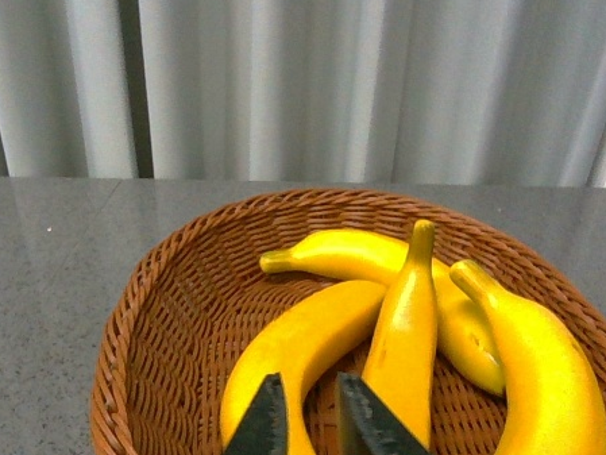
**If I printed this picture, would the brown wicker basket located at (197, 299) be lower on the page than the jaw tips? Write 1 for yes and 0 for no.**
0.

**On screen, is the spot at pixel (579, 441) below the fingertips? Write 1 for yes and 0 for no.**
1.

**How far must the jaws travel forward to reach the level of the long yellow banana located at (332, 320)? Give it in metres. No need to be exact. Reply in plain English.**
The fingertips would draw level with the long yellow banana located at (332, 320) after a forward move of 0.17 meters.

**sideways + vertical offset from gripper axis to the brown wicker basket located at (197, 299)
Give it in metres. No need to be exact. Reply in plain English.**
The alignment correction needed for the brown wicker basket located at (197, 299) in the gripper's own frame is 0.04 meters left and 0.13 meters down.

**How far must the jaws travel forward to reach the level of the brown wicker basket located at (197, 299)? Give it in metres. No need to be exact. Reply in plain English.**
The fingertips would draw level with the brown wicker basket after a forward move of 0.22 meters.

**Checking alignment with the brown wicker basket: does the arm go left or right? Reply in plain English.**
With respect to the fingers, the brown wicker basket is located on the left.

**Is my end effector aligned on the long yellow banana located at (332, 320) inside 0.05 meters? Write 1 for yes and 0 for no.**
0

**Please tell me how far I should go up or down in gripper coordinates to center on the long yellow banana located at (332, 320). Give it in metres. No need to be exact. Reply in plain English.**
The TCP, moving up or down in the gripper frame to center on the long yellow banana located at (332, 320), needs to go 0.11 meters down.

